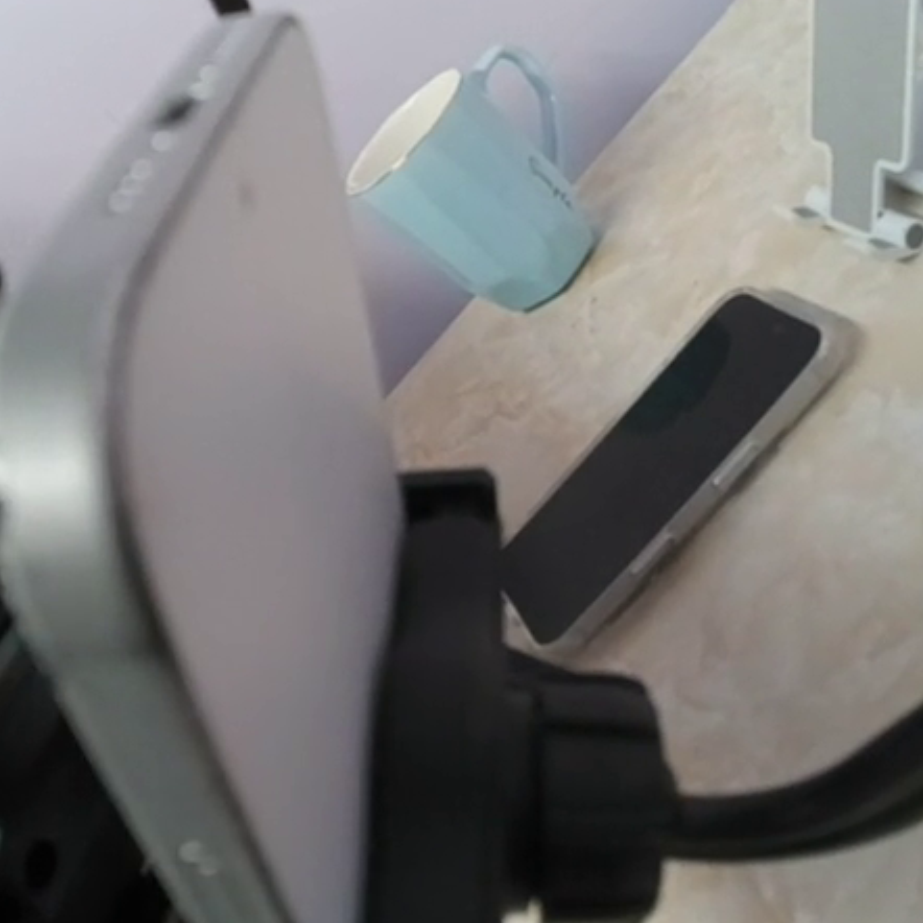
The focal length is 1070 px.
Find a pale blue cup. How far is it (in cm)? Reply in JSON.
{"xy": [450, 174], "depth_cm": 48.2}
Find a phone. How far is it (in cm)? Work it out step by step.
Position in the image: (765, 353)
Endpoints: (522, 623), (810, 304)
Apparent span = √((810 − 522)² + (623 − 304)²) = 430 px
True span ≈ 15.2 cm
Depth = focal length × true span / apparent span = 1070 × 15.2 / 430 = 37.8 cm
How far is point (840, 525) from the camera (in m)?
0.301
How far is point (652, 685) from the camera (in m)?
0.325
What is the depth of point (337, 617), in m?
0.088
